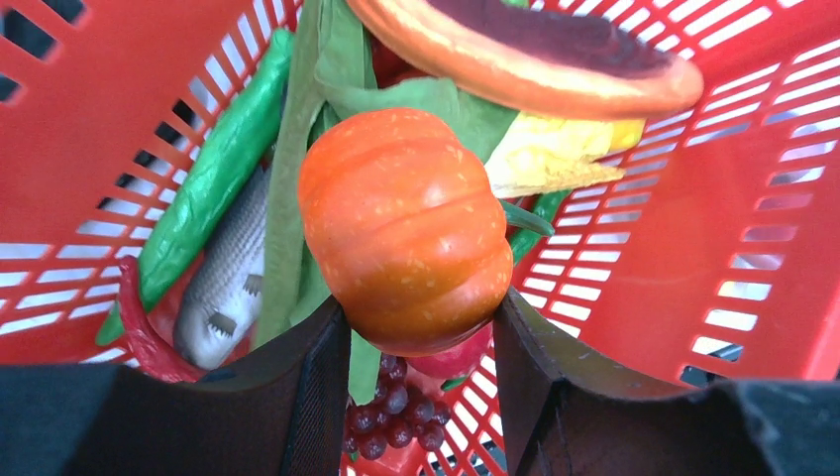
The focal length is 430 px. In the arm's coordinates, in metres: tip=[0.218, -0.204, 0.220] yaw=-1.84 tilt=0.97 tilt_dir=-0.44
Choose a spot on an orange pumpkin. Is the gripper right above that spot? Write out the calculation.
Orange pumpkin: at (400, 223)
Where the gripper would land: (426, 293)
Gap right in the picture ≈ -0.017 m
Gap up in the picture ≈ 0.019 m
Picture right, in the arm's axes = (cos(yaw), sin(yaw)) = (cos(-1.84), sin(-1.84)) = (-0.266, -0.964)
Picture up, in the arm's axes = (-sin(yaw), cos(yaw)) = (0.964, -0.266)
Move = gap right × picture right + gap up × picture up = -0.017 × (-0.266, -0.964) + 0.019 × (0.964, -0.266) = (0.023, 0.011) m
Goal = tip + move = (0.218, -0.204) + (0.023, 0.011) = (0.241, -0.193) m
Length of the move = √(0.023² + 0.011²) = 0.025 m
Lined up (within 0.02 m)? 0.025 ≥ 0.02, so no
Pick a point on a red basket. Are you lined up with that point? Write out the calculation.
Red basket: at (59, 108)
Where the gripper would land: (426, 293)
Gap right in the picture ≈ -0.137 m
Gap up in the picture ≈ 0.070 m
Picture right, in the arm's axes = (cos(yaw), sin(yaw)) = (cos(-1.84), sin(-1.84)) = (-0.266, -0.964)
Picture up, in the arm's axes = (-sin(yaw), cos(yaw)) = (0.964, -0.266)
Move = gap right × picture right + gap up × picture up = -0.137 × (-0.266, -0.964) + 0.070 × (0.964, -0.266) = (0.104, 0.113) m
Goal = tip + move = (0.218, -0.204) + (0.104, 0.113) = (0.322, -0.091) m
Length of the move = √(0.104² + 0.113²) = 0.154 m
Lined up (within 0.02 m)? 0.154 ≥ 0.02, so no
